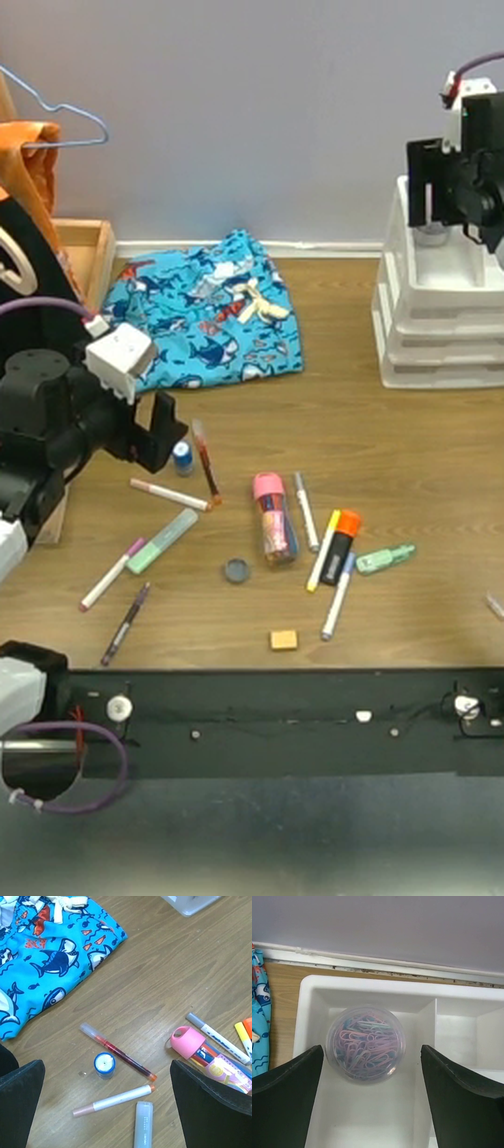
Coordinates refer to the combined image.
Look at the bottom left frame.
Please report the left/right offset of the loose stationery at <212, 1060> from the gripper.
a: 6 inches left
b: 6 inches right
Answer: b
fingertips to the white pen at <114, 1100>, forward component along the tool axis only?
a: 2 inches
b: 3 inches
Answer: a
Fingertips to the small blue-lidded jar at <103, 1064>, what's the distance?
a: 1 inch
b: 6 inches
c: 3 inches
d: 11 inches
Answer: b
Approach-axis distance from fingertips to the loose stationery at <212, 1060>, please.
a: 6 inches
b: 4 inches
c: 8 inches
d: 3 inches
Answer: b
